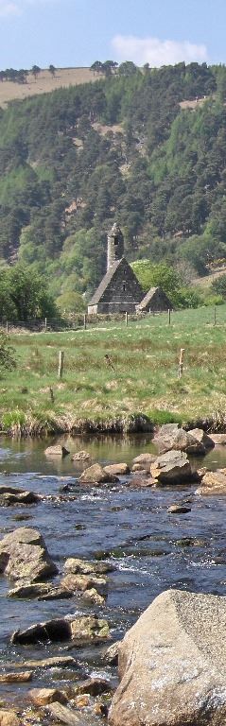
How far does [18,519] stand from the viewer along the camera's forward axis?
921 inches

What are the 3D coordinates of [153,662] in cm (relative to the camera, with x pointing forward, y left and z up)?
(1178, -48, -355)

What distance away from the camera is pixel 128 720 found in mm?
11719

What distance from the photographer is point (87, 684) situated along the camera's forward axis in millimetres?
13133

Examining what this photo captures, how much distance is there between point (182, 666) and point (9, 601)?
19.6 feet

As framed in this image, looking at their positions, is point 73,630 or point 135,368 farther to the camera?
point 135,368

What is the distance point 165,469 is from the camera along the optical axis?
29.2 m

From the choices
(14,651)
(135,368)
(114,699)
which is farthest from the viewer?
(135,368)

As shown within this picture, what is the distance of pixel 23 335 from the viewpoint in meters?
74.5

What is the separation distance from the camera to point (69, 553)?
20.1 metres

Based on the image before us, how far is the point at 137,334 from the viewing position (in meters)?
69.0

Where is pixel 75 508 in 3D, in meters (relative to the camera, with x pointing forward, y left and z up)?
(24.94, 0.95, -3.65)

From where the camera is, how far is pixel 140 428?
128 feet

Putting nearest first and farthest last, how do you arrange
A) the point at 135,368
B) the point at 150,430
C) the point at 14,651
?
1. the point at 14,651
2. the point at 150,430
3. the point at 135,368

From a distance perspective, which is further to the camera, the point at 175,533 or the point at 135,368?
the point at 135,368

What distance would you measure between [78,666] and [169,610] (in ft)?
6.92

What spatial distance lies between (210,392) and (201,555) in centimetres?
2276

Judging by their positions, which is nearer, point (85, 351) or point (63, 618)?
point (63, 618)

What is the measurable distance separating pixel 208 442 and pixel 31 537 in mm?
17964

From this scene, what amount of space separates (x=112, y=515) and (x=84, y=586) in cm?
669

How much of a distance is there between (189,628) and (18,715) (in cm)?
239

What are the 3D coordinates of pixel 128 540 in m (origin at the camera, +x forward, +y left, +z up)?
(21.23, -0.32, -3.80)

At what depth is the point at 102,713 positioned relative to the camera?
12.4 m
